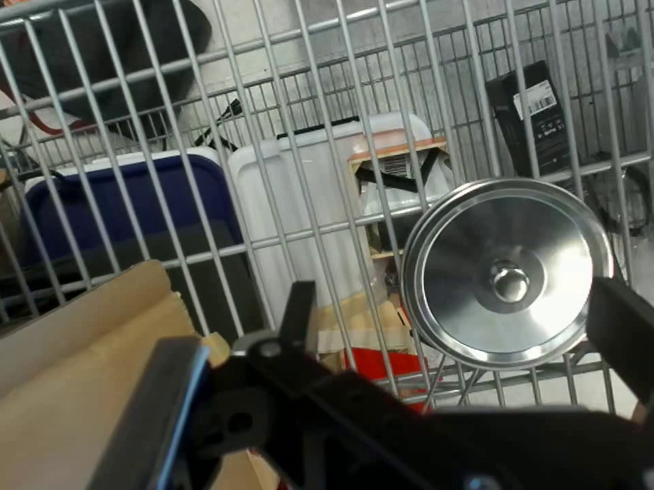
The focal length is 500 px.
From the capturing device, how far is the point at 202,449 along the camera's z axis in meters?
0.112

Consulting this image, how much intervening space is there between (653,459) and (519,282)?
0.194m

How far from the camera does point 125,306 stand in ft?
0.876

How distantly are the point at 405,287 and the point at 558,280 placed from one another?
81 millimetres

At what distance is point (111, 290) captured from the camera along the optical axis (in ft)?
0.846

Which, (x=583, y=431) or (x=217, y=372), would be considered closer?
(x=583, y=431)

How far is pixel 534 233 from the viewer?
0.250 metres

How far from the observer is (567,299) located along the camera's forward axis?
0.255m

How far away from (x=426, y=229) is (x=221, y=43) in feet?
2.777

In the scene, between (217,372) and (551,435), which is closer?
(551,435)

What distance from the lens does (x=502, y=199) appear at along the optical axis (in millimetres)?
248

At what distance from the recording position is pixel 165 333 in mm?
288

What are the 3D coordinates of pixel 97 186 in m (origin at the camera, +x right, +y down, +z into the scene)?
(-0.315, -0.081, 0.719)

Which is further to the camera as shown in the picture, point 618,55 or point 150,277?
point 618,55

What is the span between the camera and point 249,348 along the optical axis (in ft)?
0.376

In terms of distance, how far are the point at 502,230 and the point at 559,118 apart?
1.771 ft

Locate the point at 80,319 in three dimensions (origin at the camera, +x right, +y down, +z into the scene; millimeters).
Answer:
(-115, 35, 244)

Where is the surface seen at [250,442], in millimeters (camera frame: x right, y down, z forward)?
(-18, 46, 118)

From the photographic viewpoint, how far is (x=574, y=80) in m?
0.821

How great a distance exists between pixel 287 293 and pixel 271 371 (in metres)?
0.648

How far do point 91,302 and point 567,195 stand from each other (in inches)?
9.30

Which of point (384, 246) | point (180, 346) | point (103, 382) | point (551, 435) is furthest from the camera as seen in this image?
point (384, 246)

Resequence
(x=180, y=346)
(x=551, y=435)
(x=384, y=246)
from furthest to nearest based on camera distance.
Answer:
(x=384, y=246) → (x=180, y=346) → (x=551, y=435)
